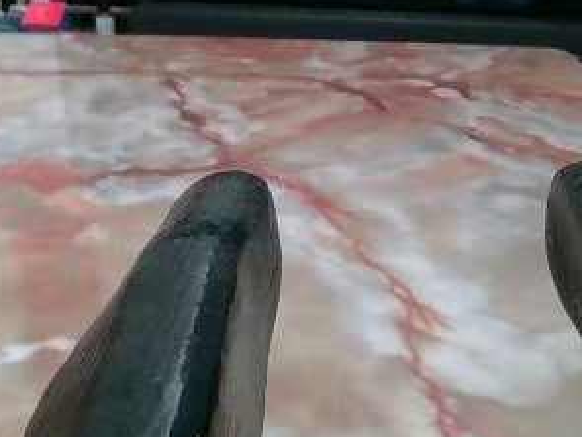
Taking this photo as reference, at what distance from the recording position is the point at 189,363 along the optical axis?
0.210 ft

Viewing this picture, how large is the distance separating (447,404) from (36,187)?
287mm

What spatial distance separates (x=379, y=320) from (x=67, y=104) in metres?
0.368

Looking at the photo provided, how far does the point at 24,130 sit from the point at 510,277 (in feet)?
1.175

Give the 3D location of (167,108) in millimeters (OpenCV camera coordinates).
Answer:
(-95, -86, 612)

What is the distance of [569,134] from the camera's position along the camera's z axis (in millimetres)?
561

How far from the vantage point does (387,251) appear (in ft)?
1.335

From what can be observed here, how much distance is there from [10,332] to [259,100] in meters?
0.329

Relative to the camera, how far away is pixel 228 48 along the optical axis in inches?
31.17

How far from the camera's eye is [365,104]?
62.4cm

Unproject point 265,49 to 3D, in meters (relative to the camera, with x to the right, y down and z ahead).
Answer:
(-0.026, -0.170, 0.784)

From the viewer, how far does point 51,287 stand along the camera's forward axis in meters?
0.377

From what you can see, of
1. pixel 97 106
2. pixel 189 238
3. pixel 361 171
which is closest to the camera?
pixel 189 238

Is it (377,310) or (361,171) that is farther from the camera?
(361,171)

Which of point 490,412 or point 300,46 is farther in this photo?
point 300,46

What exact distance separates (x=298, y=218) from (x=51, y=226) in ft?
0.432

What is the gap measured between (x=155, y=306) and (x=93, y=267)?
334 mm

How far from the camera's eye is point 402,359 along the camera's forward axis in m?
0.328

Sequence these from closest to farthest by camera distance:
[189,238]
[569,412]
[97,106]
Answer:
[189,238] < [569,412] < [97,106]

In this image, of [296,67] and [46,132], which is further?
[296,67]

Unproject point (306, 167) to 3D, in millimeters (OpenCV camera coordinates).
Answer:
(10, -34, 507)

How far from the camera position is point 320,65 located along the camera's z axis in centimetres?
73.0

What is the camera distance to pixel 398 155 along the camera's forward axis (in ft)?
1.721
